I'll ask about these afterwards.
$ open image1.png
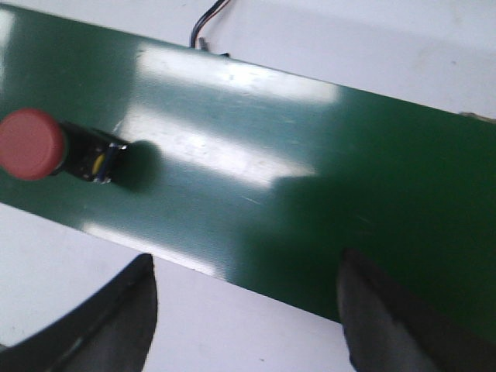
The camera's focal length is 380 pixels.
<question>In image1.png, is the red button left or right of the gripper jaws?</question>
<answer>left</answer>
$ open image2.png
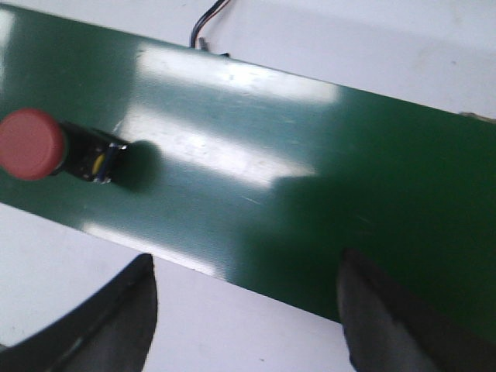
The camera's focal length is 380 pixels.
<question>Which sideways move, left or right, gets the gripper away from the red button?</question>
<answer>right</answer>
